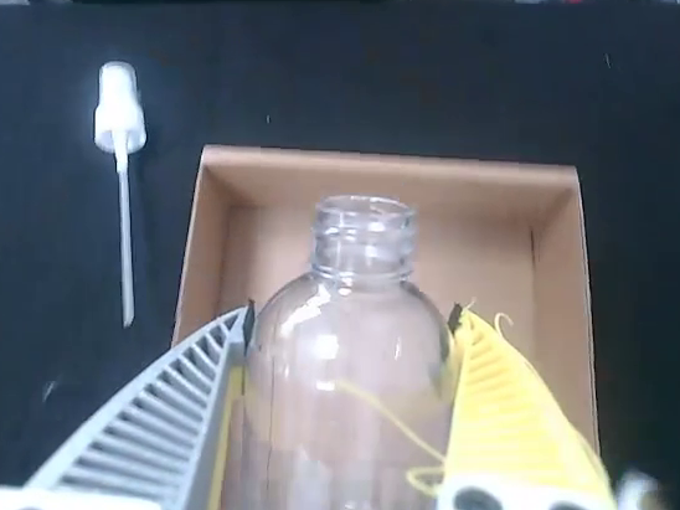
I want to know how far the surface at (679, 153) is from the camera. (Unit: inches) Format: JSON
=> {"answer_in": 11.0}
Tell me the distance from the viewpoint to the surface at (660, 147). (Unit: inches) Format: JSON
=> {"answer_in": 11.0}
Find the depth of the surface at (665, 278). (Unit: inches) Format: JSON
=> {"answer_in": 10.4}
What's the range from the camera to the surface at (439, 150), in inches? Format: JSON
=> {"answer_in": 11.2}
